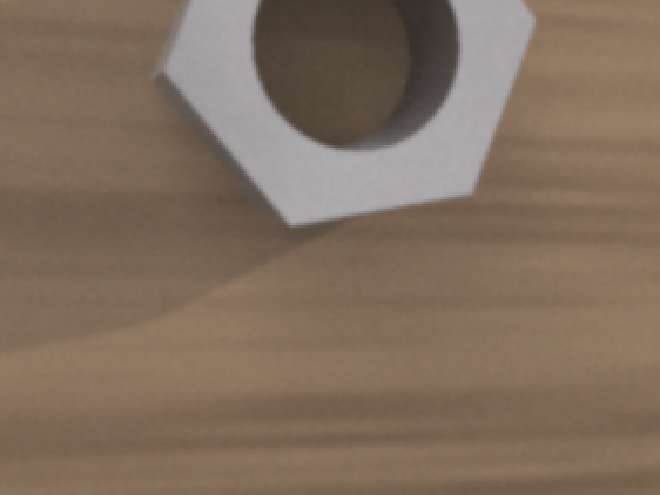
Please report the distance between the lens and the nut at pixel [430, 3]. Give it in mm. Tell me briefly.
Answer:
Its depth is about 133 mm.
depth of pixel [426, 322]
Give it in mm. Tell me briefly.
Answer:
Around 152 mm.
From the camera, how far is pixel [15, 470]? Give it in mm. Tell me briefly.
Answer:
Pixel [15, 470] sits about 142 mm away.
From this vantage point, how far off is pixel [555, 437]? Give it in mm. Tell me briefly.
Answer:
158 mm from the camera.
